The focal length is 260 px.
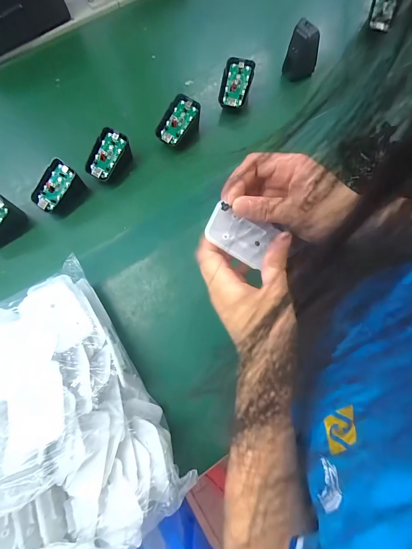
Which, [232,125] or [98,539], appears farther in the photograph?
[232,125]

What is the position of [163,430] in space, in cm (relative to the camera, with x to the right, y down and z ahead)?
(-4.3, 15.6, 25.7)

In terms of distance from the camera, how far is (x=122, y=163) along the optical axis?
375 mm

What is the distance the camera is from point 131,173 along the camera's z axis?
0.380m

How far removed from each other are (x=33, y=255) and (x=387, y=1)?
0.683 m

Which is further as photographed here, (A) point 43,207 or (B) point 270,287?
(A) point 43,207

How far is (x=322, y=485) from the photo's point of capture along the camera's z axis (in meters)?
0.171

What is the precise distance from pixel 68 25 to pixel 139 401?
0.615 metres

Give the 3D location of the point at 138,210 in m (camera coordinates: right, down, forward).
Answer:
(-0.096, -0.090, 0.364)

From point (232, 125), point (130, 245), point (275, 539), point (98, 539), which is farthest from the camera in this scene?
point (232, 125)

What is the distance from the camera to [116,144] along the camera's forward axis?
1.166 feet

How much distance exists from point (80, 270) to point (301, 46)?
17.41 inches

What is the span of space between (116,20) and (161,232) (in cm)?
45.3

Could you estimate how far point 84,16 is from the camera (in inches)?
18.49

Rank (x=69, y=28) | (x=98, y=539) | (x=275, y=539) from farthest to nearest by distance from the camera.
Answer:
1. (x=69, y=28)
2. (x=98, y=539)
3. (x=275, y=539)

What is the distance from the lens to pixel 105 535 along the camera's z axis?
0.729ft

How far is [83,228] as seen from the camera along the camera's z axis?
1.193 feet

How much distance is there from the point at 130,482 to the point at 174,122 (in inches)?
17.05

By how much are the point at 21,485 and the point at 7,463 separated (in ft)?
0.063

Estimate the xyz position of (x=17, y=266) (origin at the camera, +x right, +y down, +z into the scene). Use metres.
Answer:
(-0.254, -0.011, 0.345)

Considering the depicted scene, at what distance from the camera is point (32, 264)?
346mm

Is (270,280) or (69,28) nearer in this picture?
(270,280)

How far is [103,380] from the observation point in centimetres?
25.0
